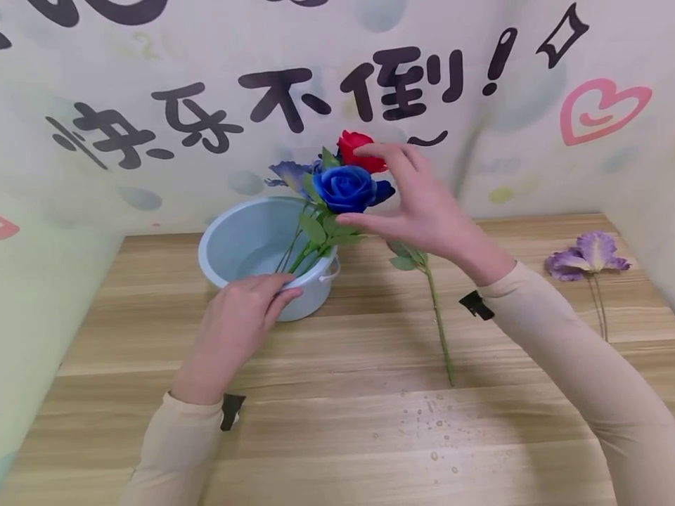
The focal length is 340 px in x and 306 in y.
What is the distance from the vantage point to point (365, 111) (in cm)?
46.6

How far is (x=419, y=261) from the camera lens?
61.2cm

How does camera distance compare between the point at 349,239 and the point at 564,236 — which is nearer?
the point at 349,239

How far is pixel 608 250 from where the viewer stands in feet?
1.865

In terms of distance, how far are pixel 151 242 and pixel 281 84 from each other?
1.507 ft

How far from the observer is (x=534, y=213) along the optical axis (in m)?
0.659

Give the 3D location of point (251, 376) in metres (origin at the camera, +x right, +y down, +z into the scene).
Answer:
(-0.128, 0.206, 0.518)

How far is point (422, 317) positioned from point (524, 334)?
0.247 meters

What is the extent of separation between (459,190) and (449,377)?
36.5 cm

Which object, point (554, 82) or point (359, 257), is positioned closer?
point (554, 82)

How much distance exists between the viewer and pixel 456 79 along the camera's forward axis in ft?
1.370

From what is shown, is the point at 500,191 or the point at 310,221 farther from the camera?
the point at 500,191

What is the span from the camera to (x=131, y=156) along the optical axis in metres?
0.510

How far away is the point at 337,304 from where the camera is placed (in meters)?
0.586

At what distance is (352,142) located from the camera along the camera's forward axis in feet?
1.417

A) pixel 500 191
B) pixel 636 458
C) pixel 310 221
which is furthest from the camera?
pixel 500 191

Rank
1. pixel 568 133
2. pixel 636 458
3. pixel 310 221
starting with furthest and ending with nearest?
pixel 568 133
pixel 310 221
pixel 636 458

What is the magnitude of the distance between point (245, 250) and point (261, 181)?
5.18 inches

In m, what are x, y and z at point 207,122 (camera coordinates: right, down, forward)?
(-0.177, -0.197, 0.476)

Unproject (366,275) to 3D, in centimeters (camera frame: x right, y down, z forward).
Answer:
(5.5, 4.8, 62.5)

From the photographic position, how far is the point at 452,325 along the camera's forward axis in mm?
542

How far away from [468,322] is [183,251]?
0.554 meters

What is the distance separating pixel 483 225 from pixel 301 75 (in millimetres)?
461
